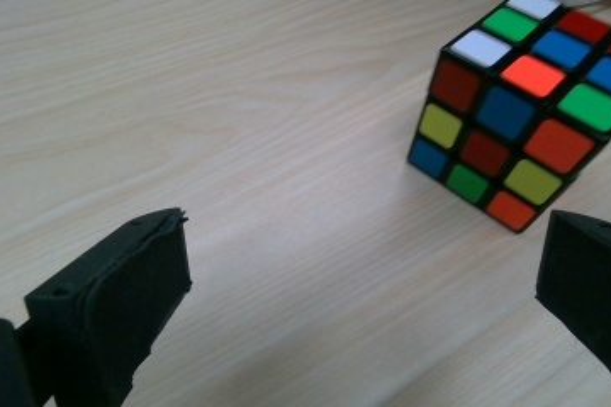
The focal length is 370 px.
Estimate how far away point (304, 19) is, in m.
0.220
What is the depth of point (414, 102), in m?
0.186
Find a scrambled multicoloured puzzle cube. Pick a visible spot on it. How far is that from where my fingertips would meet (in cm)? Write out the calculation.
Where the fingertips would meet: pixel (360, 228), depth ≈ 11.4 cm
Scrambled multicoloured puzzle cube: pixel (545, 75), depth ≈ 11.1 cm
Forward = object depth - fingertip depth = 11.1 - 11.4 = -0.3 cm
Right of the fingertips ≈ 5.6 cm
Down from the fingertips ≈ -4.7 cm
Total distance = √(forward² + right² + down²) = √((-0.3)² + 5.6² + (-4.7)²) = 7.3 cm
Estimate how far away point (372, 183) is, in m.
0.159
